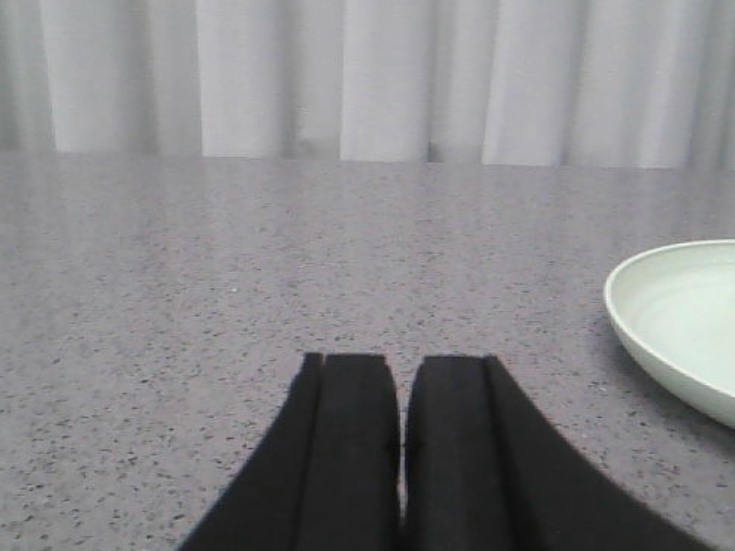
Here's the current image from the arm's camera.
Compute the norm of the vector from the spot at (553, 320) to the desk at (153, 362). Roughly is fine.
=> ~8 inches
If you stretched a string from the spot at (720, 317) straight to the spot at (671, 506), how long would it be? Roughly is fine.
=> ~6 inches
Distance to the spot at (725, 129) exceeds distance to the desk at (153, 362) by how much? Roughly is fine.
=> ~13 inches
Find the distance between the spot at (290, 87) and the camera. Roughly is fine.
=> ~28 inches
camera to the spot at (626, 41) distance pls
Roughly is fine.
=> ~26 inches
